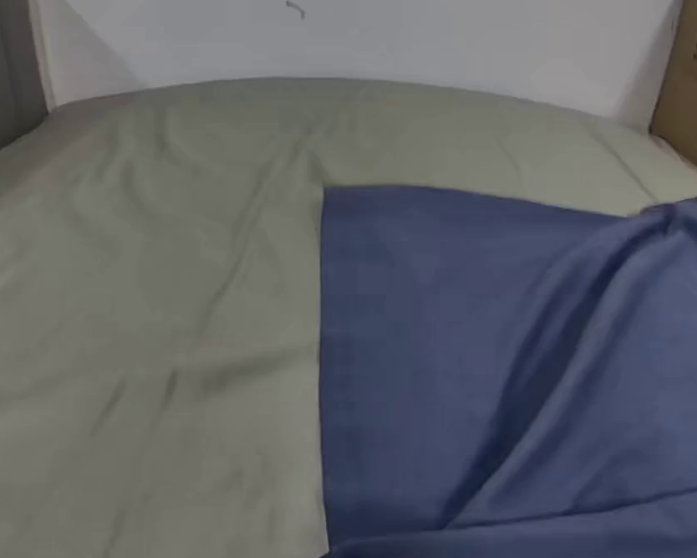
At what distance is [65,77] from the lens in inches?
39.09

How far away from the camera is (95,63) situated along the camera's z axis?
0.988 metres

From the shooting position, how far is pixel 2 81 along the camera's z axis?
76.1cm

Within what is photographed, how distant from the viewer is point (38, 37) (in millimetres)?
876

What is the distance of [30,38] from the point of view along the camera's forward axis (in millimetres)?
843

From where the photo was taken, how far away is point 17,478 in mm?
231

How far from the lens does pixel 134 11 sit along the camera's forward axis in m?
0.940
